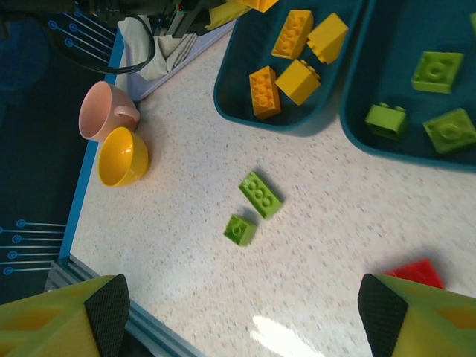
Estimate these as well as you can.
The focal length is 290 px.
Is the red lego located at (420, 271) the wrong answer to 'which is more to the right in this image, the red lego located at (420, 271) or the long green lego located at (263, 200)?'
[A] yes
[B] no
[B]
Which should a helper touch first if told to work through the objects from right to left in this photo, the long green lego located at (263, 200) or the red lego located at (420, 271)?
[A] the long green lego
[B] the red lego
[B]
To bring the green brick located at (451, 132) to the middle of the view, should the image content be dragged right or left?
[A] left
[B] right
[A]
